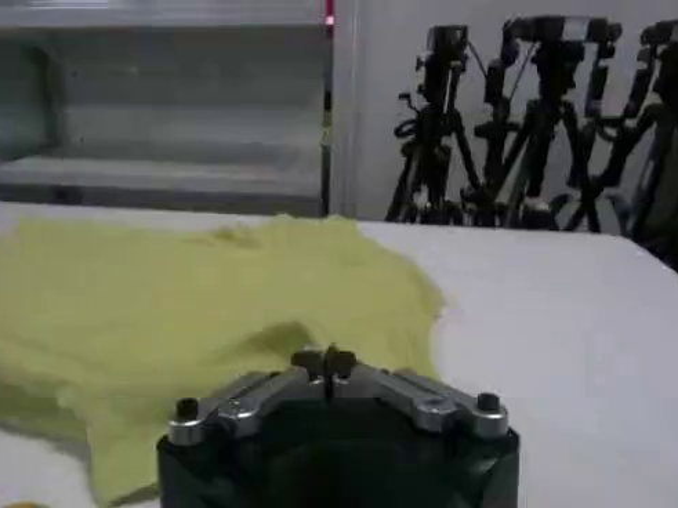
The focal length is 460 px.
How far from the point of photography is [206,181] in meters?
1.071

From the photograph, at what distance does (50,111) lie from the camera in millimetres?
1399

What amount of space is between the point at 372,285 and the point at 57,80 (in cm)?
142.6

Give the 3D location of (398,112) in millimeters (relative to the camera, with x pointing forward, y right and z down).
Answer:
(1441, 183, -438)

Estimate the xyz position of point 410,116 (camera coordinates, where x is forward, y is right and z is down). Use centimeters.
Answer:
(143.5, 22.0, -42.3)

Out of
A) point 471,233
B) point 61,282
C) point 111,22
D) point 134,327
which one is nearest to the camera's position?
point 134,327

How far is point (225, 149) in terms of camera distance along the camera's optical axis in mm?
1354

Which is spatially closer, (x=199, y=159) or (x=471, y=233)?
(x=471, y=233)

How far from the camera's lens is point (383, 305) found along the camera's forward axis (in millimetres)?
406

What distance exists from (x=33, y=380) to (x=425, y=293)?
0.316 meters

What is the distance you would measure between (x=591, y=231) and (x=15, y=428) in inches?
50.62

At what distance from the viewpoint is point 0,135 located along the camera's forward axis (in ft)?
4.328

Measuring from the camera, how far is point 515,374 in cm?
32.5

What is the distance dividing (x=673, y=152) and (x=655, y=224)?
0.173 meters

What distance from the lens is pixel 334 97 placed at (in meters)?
1.345

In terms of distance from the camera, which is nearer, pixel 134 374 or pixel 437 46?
pixel 134 374

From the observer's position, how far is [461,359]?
33.7cm

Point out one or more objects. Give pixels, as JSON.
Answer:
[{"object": "small red light", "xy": [330, 14]}]
